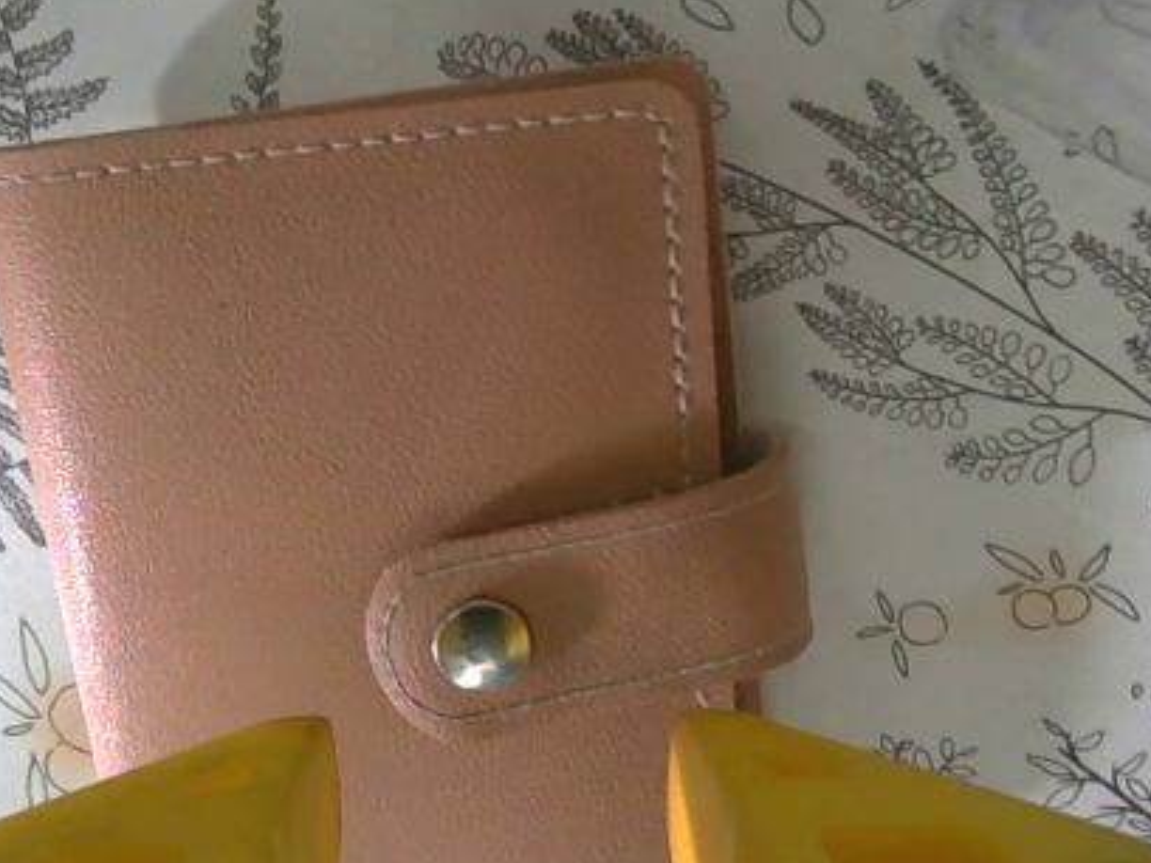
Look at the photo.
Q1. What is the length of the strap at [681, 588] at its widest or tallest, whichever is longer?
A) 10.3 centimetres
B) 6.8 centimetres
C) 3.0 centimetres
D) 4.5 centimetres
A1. D)

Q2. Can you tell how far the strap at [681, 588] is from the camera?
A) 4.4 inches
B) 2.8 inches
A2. A)

